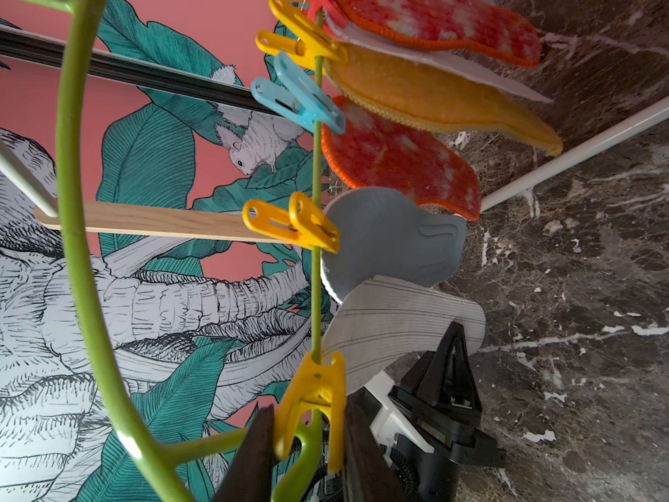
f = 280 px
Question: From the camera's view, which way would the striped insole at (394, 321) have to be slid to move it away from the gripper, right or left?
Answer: right

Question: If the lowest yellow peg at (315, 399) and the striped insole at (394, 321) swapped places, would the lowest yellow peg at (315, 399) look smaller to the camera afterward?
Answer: yes

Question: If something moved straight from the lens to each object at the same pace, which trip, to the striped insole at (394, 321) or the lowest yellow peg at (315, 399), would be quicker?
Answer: the lowest yellow peg

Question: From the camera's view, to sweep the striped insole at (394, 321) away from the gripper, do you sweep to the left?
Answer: no

